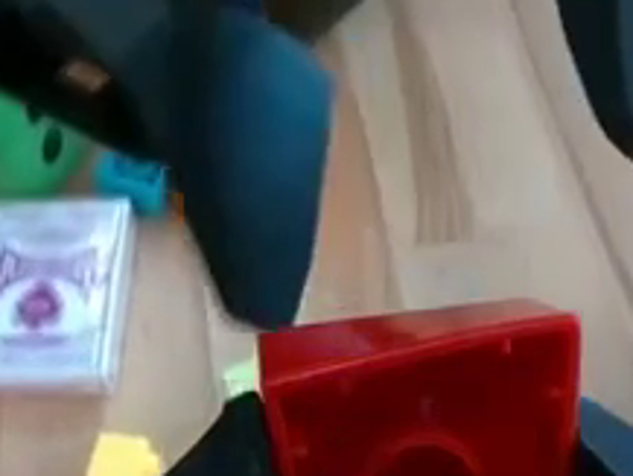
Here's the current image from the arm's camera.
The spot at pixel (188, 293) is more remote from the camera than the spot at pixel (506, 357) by 343 mm.
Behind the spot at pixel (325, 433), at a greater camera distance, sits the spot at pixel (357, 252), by 353 mm.
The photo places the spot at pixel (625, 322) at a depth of 415 mm.
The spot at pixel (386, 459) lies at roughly 91 mm from the camera.
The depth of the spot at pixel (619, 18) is 107 mm.
